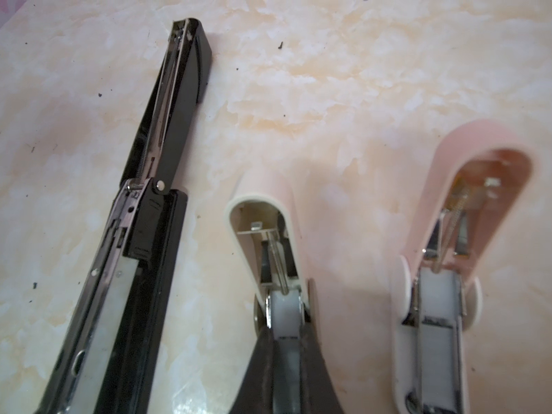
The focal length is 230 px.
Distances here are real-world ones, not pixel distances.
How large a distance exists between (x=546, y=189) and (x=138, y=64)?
0.322 metres

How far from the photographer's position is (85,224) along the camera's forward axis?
0.176 metres

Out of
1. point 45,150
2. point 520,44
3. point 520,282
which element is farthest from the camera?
point 45,150

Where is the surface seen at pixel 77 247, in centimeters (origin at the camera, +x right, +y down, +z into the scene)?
(-14.1, 2.7, 17.0)

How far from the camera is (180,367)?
125 millimetres

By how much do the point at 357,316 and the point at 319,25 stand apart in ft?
0.693

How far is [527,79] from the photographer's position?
0.136m

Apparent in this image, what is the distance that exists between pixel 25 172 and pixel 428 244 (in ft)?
1.012

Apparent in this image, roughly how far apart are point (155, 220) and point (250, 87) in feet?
0.390

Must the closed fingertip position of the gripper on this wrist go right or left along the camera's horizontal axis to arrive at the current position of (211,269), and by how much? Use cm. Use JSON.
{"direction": "left", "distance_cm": 4.1}

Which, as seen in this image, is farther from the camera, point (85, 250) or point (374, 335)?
point (85, 250)

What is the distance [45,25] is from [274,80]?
342 mm

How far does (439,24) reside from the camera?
0.166 meters

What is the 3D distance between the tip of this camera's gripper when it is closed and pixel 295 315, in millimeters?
10

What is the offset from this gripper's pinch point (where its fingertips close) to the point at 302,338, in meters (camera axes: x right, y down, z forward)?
(0.007, -0.006, -0.011)

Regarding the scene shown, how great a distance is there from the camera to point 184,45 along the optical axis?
0.595 feet

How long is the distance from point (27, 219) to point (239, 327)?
7.74 inches

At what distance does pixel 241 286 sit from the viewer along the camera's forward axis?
0.133 m

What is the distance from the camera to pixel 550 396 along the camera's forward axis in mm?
88

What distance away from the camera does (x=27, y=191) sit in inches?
8.01

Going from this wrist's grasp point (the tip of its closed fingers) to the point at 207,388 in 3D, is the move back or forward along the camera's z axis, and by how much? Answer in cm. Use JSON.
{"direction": "forward", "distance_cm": 2.5}

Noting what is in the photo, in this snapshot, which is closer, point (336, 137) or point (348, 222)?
point (348, 222)

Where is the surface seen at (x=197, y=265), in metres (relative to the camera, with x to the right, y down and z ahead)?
(-0.047, 0.034, 0.144)

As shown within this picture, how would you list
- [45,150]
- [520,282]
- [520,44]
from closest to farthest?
[520,282] → [520,44] → [45,150]

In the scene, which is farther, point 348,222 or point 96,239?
point 96,239

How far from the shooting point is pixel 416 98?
0.149m

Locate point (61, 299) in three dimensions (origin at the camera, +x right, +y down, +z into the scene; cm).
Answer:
(-14.1, 5.7, 15.8)
